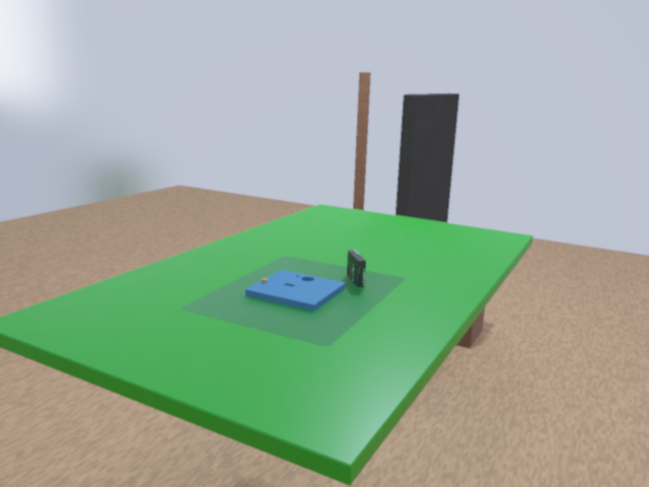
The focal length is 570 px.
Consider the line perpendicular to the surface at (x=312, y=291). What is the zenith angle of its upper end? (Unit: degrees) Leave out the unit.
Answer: 0
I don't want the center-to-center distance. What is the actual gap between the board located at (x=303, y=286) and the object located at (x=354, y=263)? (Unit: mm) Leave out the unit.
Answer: 27
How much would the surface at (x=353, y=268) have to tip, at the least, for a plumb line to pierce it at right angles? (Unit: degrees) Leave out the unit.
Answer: 90
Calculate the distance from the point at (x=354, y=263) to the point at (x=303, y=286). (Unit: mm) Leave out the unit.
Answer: 131
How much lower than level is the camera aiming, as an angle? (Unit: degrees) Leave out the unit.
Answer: 16
